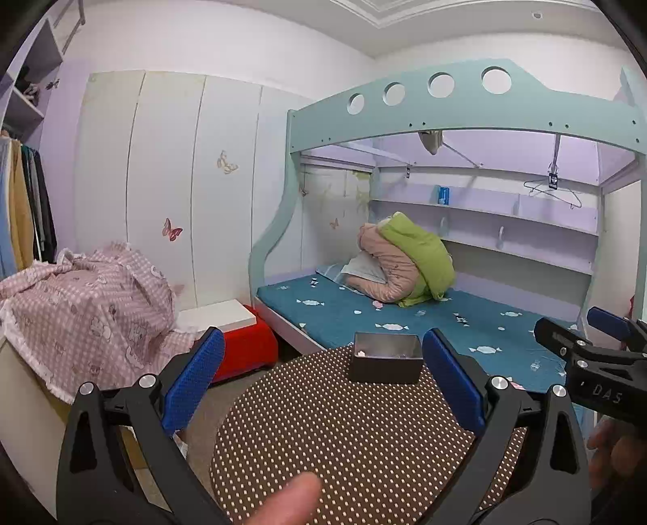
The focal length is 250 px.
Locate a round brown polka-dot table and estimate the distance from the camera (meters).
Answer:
(343, 436), 0.323 meters

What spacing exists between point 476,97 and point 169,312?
62.55 inches

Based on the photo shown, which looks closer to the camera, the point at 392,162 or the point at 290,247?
the point at 290,247

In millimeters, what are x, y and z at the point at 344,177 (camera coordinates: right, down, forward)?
(169, -678, 1957)

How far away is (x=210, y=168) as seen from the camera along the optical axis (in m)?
1.29

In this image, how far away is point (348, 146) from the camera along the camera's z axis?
1.39m

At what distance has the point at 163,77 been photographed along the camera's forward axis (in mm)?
912

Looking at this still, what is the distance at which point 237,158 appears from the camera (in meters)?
1.38

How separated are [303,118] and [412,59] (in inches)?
52.44

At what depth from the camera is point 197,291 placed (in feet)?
4.58

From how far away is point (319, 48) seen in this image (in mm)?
1499

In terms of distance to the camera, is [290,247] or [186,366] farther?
[290,247]

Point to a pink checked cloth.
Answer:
(80, 306)

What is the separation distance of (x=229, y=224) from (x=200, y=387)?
1492 mm

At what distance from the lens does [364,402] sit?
402 mm

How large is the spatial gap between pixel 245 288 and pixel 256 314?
193 millimetres

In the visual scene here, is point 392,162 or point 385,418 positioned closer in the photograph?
point 385,418

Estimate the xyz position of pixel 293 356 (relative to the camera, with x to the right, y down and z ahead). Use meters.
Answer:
(-0.202, 0.651, 1.580)

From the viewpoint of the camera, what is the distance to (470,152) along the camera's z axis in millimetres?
1443

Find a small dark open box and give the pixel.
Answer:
(386, 358)

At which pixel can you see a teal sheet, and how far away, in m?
[424, 323], 1.254 m
